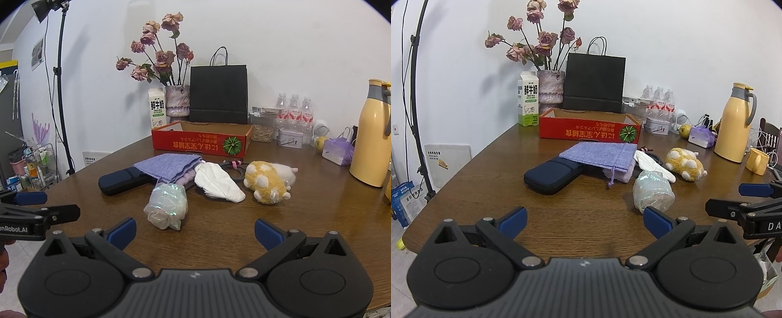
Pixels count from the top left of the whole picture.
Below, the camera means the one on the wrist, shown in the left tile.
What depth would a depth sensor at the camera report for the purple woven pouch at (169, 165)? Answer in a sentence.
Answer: In camera coordinates, the purple woven pouch at (169, 165) has a depth of 36.1 cm.
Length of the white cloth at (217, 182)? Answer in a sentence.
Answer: The true length of the white cloth at (217, 182), not its pixel size, is 10.5 cm.
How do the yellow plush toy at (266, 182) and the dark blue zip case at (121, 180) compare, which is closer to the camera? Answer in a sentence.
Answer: The yellow plush toy at (266, 182) and the dark blue zip case at (121, 180) differ in depth, and the closer of them is the yellow plush toy.
